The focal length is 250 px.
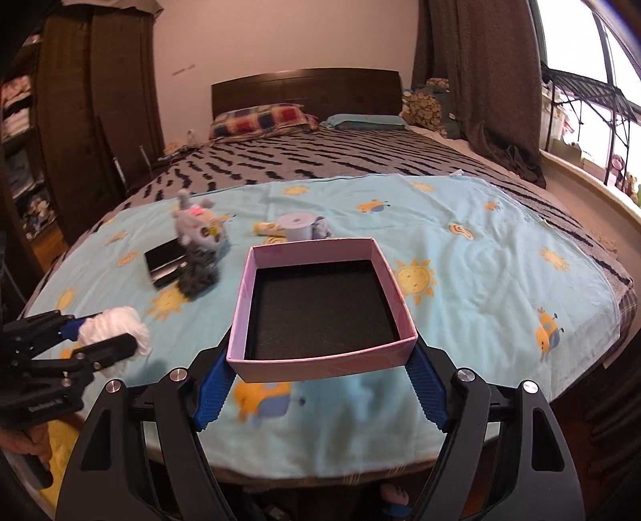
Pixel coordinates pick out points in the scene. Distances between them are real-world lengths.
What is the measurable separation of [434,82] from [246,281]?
1.959m

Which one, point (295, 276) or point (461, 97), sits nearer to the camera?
point (295, 276)

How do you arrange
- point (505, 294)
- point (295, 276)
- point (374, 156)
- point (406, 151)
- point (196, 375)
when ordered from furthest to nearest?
point (406, 151) > point (374, 156) > point (505, 294) > point (295, 276) > point (196, 375)

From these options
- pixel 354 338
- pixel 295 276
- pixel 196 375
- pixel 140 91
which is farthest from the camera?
pixel 140 91

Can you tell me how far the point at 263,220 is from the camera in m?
0.406

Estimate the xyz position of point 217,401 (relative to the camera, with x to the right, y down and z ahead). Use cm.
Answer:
(-3.8, 5.1, 7.5)

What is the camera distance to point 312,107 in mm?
1583

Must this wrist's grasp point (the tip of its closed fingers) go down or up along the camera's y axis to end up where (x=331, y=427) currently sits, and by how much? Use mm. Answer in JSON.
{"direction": "down", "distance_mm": 84}

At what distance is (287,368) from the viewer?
88 millimetres

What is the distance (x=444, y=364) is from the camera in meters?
0.077

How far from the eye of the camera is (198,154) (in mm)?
1209

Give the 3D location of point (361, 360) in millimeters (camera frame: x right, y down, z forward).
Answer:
(16, 38, 91)

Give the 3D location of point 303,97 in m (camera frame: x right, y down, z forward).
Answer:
(-0.122, -1.244, 1.540)

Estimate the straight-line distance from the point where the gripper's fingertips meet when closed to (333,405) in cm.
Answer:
7.5

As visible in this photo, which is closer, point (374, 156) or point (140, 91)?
point (374, 156)

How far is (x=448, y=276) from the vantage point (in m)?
0.248

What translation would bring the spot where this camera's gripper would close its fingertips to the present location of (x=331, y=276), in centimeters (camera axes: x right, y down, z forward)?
(0.6, -2.9, 1.2)

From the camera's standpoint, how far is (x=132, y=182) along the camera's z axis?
1230mm

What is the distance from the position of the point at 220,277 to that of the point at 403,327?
250mm

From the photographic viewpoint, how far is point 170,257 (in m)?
0.311

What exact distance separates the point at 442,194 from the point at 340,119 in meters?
1.213

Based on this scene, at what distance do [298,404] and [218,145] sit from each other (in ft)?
5.188

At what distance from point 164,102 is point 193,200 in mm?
1832

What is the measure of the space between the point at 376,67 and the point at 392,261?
1958 mm

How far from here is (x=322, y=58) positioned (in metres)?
1.400

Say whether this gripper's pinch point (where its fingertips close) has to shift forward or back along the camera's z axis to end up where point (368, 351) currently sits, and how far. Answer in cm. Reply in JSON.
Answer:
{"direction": "back", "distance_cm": 4.2}

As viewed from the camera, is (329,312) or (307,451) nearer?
(329,312)
